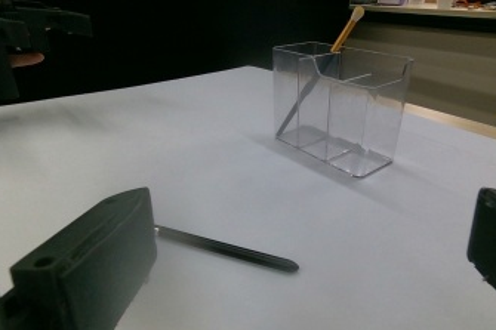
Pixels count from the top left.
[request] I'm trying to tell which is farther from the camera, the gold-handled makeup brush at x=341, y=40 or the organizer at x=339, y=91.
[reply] the gold-handled makeup brush
